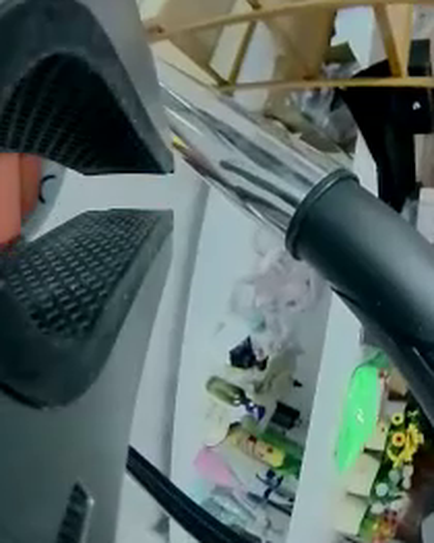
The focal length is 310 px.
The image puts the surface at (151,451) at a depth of 110 cm.
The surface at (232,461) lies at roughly 102 cm from the camera.
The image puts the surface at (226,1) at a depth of 81 cm.
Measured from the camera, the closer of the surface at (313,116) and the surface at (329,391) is the surface at (329,391).
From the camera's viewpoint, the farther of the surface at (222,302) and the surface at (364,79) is the surface at (222,302).
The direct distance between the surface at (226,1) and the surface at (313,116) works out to 52 cm.
